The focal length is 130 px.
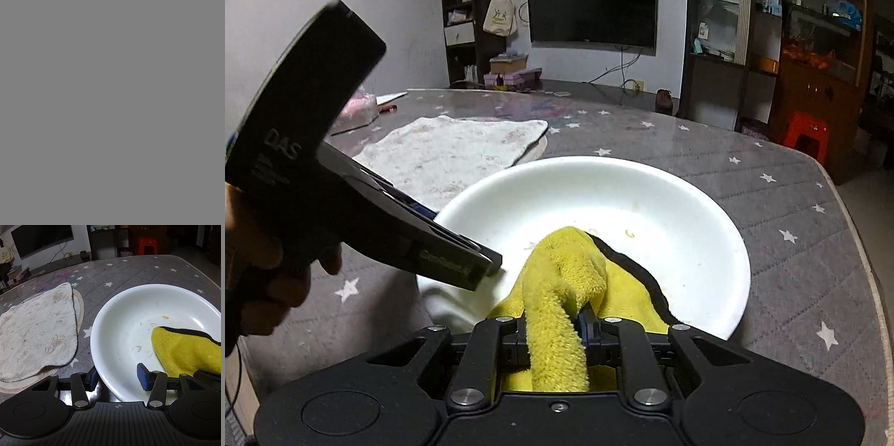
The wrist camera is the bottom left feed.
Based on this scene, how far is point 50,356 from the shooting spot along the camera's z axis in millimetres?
195

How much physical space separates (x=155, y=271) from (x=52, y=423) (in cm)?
42.4

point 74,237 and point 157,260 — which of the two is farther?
point 74,237

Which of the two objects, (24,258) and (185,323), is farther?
(24,258)

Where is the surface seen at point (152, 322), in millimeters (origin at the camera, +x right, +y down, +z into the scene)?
(73, -23, 212)

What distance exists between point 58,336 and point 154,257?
48.7 cm

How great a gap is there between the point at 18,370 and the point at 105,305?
0.668 ft

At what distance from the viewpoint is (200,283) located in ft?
0.97

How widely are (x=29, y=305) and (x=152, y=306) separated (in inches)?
13.48

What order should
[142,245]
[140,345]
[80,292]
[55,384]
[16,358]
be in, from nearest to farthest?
[55,384]
[140,345]
[16,358]
[80,292]
[142,245]

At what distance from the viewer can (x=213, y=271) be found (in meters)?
1.85

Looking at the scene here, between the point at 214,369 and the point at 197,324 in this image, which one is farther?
the point at 197,324

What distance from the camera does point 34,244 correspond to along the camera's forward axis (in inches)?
56.50

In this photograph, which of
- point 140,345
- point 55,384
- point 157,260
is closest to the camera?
point 55,384

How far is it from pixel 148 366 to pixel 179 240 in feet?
15.15

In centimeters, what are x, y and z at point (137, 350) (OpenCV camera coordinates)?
(4.0, 2.3, 18.3)

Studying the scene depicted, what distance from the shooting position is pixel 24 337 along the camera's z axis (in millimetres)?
241

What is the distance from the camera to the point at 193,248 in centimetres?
290.2

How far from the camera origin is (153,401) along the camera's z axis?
63 millimetres

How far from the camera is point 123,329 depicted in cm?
20.5

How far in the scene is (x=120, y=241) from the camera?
168.3 centimetres

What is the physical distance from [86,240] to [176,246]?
9.983ft

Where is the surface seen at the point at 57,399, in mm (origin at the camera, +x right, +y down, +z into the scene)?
(-31, 36, 62)
